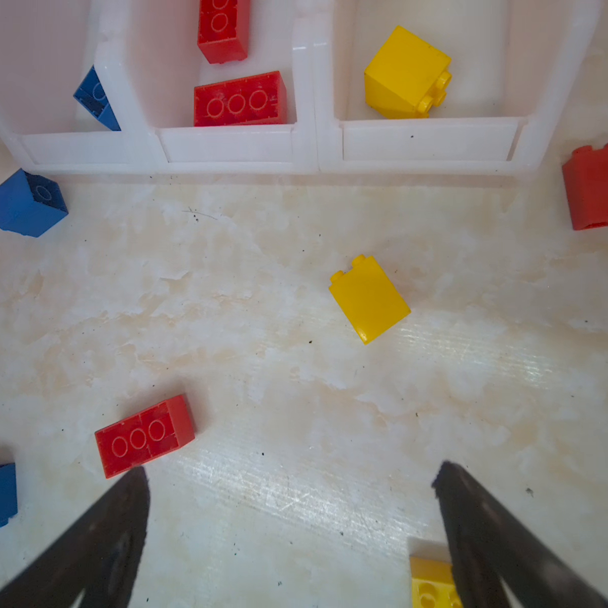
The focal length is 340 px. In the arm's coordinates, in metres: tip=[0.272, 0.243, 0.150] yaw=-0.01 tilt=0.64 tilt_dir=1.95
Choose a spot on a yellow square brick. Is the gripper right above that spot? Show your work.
Yellow square brick: pixel (438, 575)
Going straight down, the gripper lands at: (344, 396)
Error right in the picture ≈ 0.052 m
Error up in the picture ≈ -0.088 m
Picture right, in the arm's axes = (cos(yaw), sin(yaw)) = (cos(-0.01), sin(-0.01)) = (1.000, -0.010)
Picture up, in the arm's axes = (-sin(yaw), cos(yaw)) = (0.010, 1.000)
Move = error right × picture right + error up × picture up = 0.052 × (1.000, -0.010) + (-0.088) × (0.010, 1.000) = (0.051, -0.089) m
Target = tip + move = (0.272, 0.243) + (0.051, -0.089) = (0.323, 0.154) m
Length of the move = √(0.051² + (-0.089)²) = 0.103 m
Lined up (within 0.02 m)? 0.103 ≥ 0.02, so no
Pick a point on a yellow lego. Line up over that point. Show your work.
Yellow lego: pixel (408, 77)
Going straight down, the gripper lands at: (344, 396)
Error right in the picture ≈ 0.044 m
Error up in the picture ≈ 0.177 m
Picture right, in the arm's axes = (cos(yaw), sin(yaw)) = (cos(-0.01), sin(-0.01)) = (1.000, -0.010)
Picture up, in the arm's axes = (-sin(yaw), cos(yaw)) = (0.010, 1.000)
Move = error right × picture right + error up × picture up = 0.044 × (1.000, -0.010) + 0.177 × (0.010, 1.000) = (0.046, 0.177) m
Target = tip + move = (0.272, 0.243) + (0.046, 0.177) = (0.318, 0.420) m
Length of the move = √(0.046² + 0.177²) = 0.183 m
Lined up to begin with (within 0.02 m)? 0.183 ≥ 0.02, so no
